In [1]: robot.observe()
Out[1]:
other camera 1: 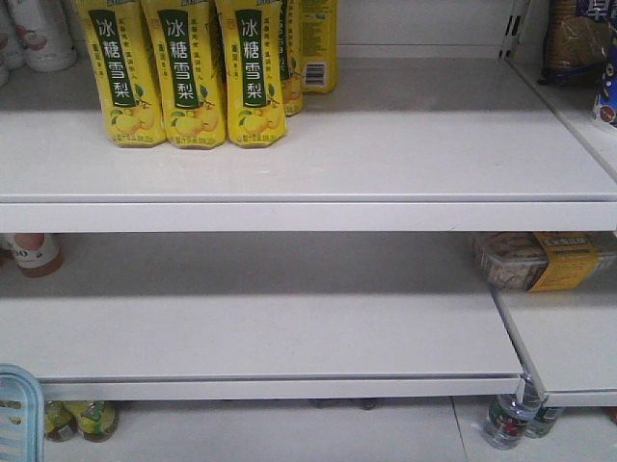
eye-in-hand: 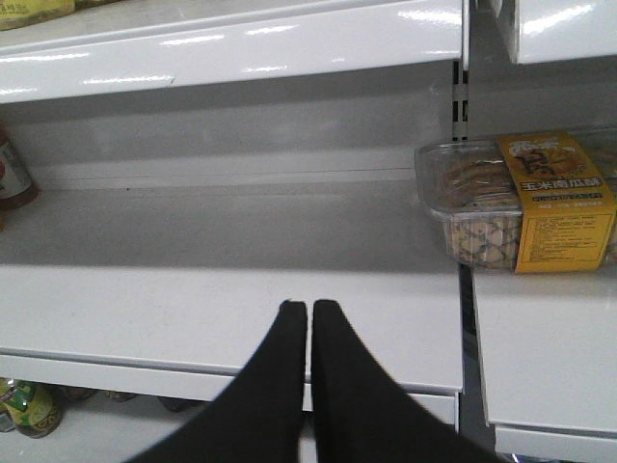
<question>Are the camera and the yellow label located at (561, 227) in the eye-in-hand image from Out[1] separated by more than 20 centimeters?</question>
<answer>Yes.</answer>
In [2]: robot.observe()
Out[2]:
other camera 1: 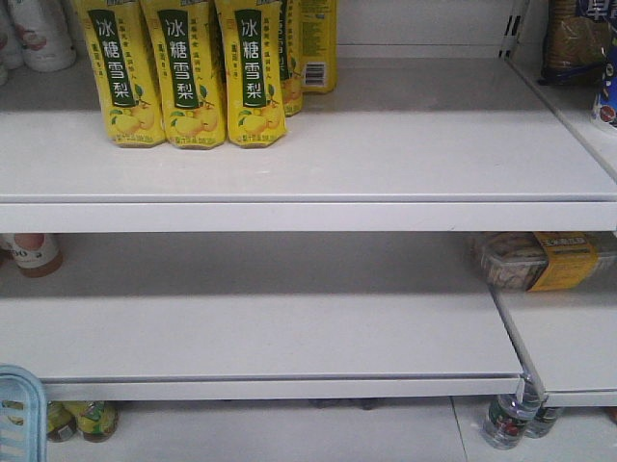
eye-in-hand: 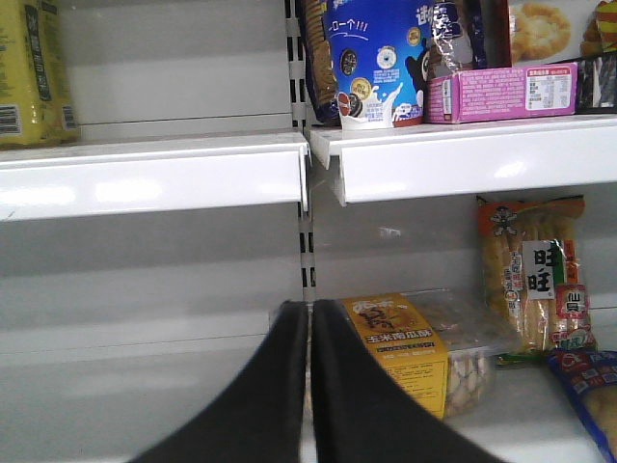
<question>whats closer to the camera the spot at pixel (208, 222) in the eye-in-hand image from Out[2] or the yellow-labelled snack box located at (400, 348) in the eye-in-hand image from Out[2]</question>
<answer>yellow-labelled snack box located at (400, 348) in the eye-in-hand image from Out[2]</answer>
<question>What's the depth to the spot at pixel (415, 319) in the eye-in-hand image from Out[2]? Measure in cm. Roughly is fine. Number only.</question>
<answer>50</answer>
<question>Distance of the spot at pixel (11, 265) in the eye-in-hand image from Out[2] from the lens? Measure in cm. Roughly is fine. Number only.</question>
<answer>62</answer>
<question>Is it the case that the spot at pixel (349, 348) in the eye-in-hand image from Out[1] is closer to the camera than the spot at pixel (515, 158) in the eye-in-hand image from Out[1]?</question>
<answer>Yes.</answer>
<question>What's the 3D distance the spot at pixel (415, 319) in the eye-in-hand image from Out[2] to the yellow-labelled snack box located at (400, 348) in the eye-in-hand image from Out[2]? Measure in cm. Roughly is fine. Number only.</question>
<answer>6</answer>
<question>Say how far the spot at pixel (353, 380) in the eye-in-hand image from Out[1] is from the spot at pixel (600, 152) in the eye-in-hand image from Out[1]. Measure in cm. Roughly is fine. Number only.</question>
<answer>49</answer>
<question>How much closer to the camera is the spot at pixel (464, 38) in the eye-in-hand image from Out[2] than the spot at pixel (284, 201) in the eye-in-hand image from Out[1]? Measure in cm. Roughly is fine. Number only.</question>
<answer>19</answer>
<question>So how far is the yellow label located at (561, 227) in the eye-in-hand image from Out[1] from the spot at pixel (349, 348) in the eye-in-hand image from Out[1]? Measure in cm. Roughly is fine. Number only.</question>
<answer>39</answer>
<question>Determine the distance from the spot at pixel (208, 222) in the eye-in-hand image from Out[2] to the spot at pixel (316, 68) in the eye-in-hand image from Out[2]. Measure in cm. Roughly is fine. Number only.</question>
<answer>25</answer>
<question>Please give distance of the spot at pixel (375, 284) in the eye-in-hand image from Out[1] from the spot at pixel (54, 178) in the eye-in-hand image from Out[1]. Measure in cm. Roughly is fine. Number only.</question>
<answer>64</answer>
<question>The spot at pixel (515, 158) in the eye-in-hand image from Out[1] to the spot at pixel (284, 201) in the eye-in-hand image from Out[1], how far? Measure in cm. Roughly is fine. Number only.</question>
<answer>31</answer>
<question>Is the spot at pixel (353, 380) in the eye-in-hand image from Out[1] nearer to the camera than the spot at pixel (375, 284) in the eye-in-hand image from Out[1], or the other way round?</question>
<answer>spot at pixel (353, 380) in the eye-in-hand image from Out[1]</answer>
